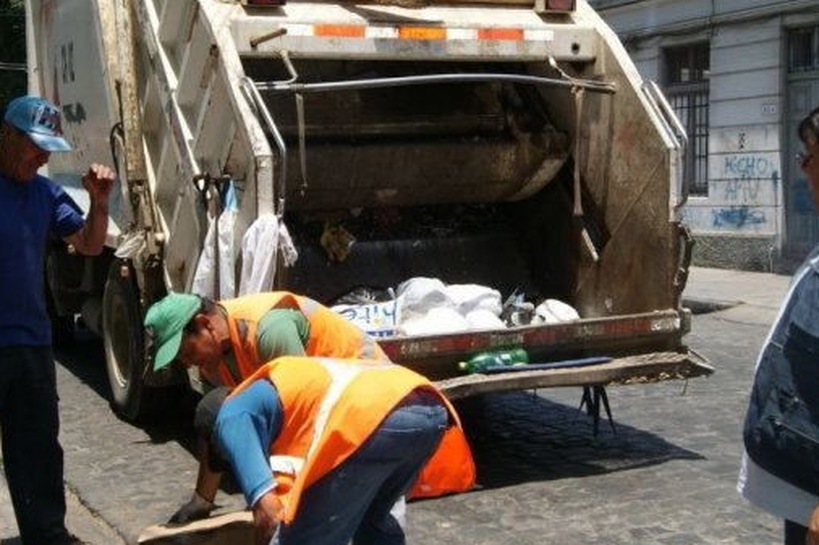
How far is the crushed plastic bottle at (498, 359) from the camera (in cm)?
589.8
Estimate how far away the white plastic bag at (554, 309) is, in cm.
665.2
